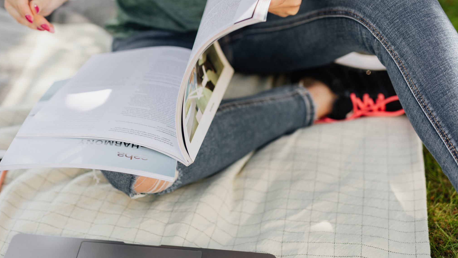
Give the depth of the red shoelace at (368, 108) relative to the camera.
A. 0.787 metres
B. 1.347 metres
A. 0.787 metres
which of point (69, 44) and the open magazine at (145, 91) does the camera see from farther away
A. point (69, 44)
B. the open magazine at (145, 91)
A. point (69, 44)
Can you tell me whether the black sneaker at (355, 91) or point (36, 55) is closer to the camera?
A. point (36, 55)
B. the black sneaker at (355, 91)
B. the black sneaker at (355, 91)
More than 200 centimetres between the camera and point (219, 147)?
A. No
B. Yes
A. No
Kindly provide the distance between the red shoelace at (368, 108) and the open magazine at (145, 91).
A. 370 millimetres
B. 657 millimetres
A. 370 millimetres
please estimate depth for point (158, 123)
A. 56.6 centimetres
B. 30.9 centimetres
A. 56.6 centimetres
